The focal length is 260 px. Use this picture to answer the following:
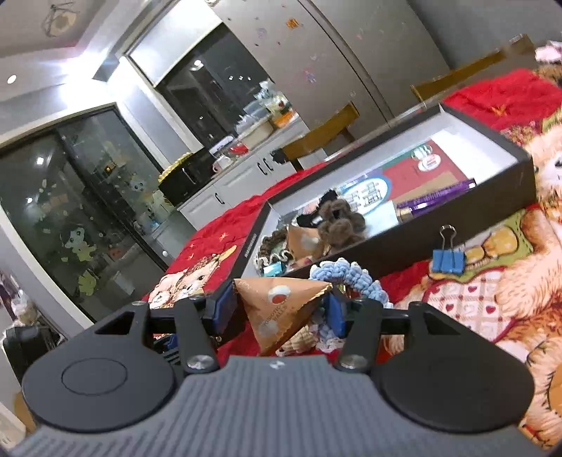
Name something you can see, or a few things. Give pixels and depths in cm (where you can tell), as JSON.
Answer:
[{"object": "blue binder clip", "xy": [448, 258], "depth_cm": 16.1}, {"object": "blue crocheted scrunchie", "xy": [348, 274], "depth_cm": 14.2}, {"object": "tan triangular snack packet", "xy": [281, 309], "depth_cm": 12.3}, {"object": "purple pen", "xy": [435, 200]}]

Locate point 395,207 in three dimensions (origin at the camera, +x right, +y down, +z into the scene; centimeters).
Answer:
(12.4, -1.7, 25.6)

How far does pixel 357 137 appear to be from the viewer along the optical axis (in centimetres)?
137.4

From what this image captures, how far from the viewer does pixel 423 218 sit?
165mm

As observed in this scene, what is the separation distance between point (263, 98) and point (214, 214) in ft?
3.521

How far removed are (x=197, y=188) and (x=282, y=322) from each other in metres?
2.190

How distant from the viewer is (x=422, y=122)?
12.24 inches

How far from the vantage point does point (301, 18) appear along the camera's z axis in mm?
1084

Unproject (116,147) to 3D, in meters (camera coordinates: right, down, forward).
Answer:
(-1.567, -0.745, 2.115)

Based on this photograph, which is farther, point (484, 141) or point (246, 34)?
point (246, 34)

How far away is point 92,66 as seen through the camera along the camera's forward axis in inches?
71.24

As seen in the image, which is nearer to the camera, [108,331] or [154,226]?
[108,331]

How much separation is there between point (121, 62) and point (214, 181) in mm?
1755

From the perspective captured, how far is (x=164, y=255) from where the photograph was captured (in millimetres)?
2085

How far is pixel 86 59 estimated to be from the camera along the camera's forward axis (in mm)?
1644

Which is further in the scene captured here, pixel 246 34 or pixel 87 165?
pixel 87 165

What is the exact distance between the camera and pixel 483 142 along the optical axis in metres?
0.199

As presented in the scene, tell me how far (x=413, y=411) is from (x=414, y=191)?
258mm
